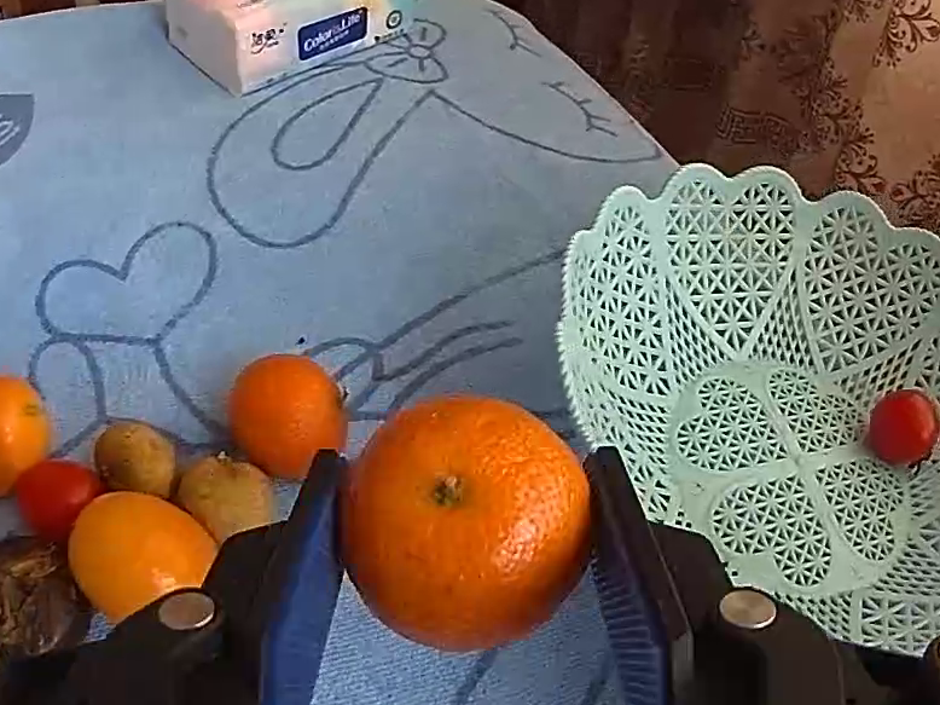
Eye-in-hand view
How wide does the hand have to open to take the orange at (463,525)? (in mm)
35
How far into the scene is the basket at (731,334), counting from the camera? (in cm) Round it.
29
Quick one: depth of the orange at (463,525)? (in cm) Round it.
9
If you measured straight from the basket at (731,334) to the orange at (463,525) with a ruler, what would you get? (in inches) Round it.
9
